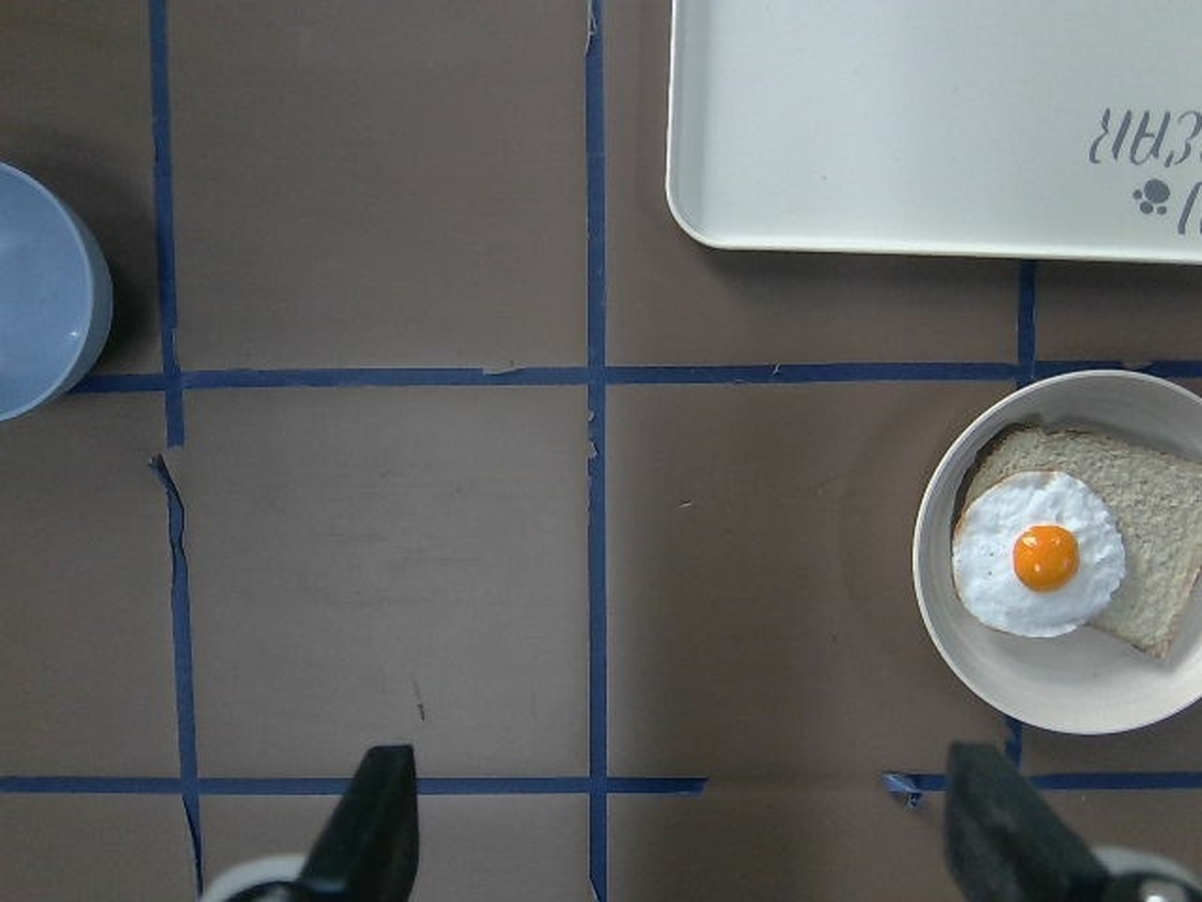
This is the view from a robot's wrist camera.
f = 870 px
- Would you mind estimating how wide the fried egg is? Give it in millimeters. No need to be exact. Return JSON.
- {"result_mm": 92}
